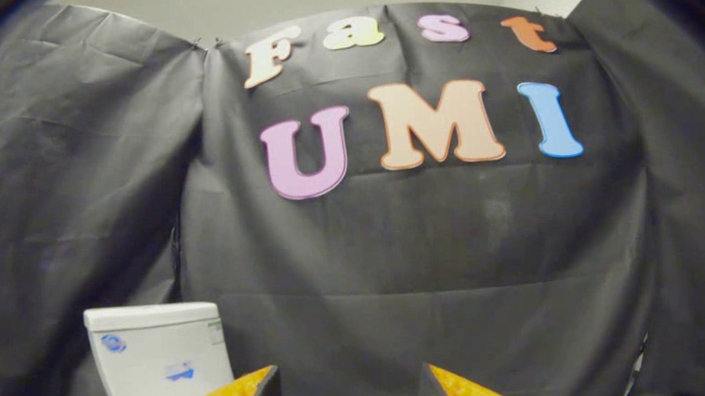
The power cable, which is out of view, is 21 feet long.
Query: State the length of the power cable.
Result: 21 feet
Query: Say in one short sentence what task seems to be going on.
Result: The gripper is facing a lettered backdrop and holding nothing, so the task isn't clear.
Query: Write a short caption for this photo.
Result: Colorful letters on a black backdrop
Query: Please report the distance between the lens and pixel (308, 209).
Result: roughly 82.1 centimetres
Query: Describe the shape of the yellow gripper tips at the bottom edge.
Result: Pointed, roughly triangular
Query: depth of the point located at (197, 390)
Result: roughly 50.1 centimetres
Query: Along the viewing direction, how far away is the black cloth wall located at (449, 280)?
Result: roughly 67.3 centimetres
